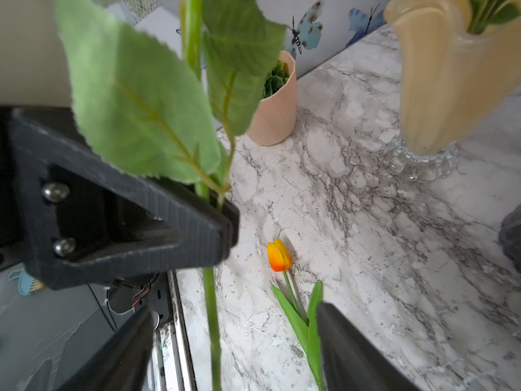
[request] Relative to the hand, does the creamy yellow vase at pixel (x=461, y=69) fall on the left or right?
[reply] The creamy yellow vase at pixel (x=461, y=69)? right.
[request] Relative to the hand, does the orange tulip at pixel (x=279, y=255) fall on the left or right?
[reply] The orange tulip at pixel (x=279, y=255)? right.
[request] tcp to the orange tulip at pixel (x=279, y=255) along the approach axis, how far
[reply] 18.9 centimetres or so.
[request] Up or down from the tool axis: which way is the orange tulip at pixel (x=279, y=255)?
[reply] The gripper should go down.
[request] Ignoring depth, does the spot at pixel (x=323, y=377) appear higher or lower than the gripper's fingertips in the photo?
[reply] In the photo, the spot at pixel (x=323, y=377) appears lower than the gripper's fingertips.
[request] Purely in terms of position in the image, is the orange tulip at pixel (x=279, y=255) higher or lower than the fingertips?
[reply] The orange tulip at pixel (x=279, y=255) is higher in the image.
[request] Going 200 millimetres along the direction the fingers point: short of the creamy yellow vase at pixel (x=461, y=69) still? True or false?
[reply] False.
